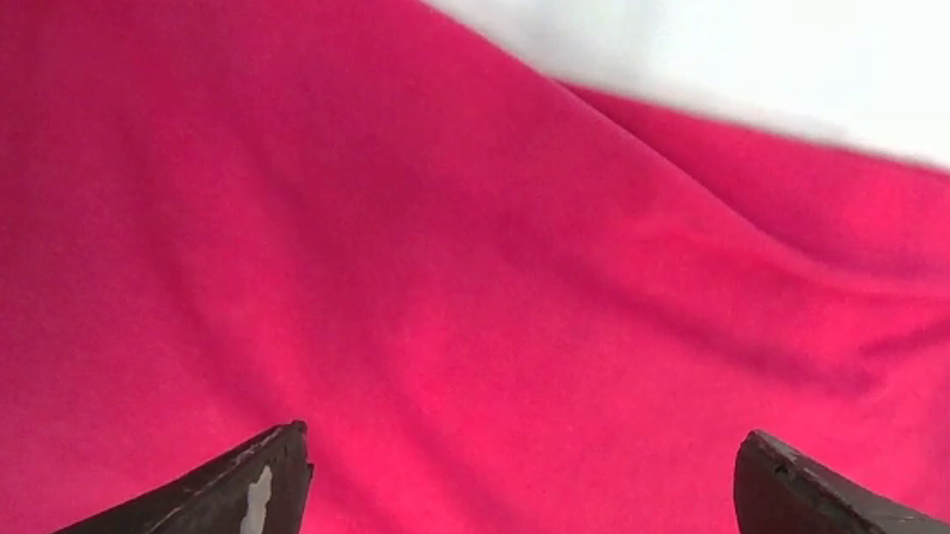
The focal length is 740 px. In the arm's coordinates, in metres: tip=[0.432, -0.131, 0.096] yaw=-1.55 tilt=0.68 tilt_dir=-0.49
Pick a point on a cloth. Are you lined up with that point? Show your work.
Cloth: at (267, 208)
Spot straight below the gripper: (417, 349)
Error right in the picture ≈ -0.039 m
Error up in the picture ≈ 0.042 m
Picture right, in the arm's axes = (cos(yaw), sin(yaw)) = (cos(-1.55), sin(-1.55)) = (0.021, -1.000)
Picture up, in the arm's axes = (-sin(yaw), cos(yaw)) = (1.000, 0.021)
Move = error right × picture right + error up × picture up = -0.039 × (0.021, -1.000) + 0.042 × (1.000, 0.021) = (0.041, 0.040) m
New position = tip + move = (0.432, -0.131) + (0.041, 0.040) = (0.473, -0.091) m
Distance to move = √(0.041² + 0.040²) = 0.057 m
Lined up (within 0.02 m)? 0.057 ≥ 0.02, so no
